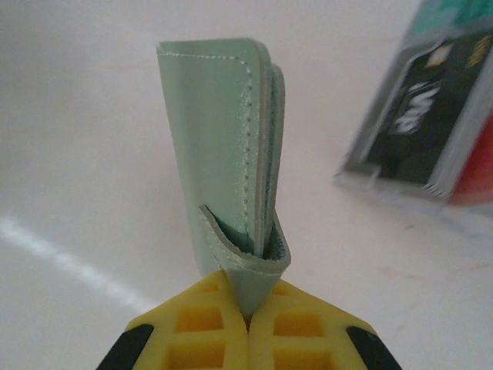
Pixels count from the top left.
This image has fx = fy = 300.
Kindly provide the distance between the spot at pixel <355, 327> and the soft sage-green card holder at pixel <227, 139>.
5.1 centimetres.

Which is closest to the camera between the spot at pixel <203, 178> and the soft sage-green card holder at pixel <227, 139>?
The soft sage-green card holder at pixel <227, 139>.

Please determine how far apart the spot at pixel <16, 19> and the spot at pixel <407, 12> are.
22.6 centimetres.

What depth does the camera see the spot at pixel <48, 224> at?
16.3 centimetres.

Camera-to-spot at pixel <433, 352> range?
20.2 centimetres.

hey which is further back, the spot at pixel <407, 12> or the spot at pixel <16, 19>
The spot at pixel <407, 12>.

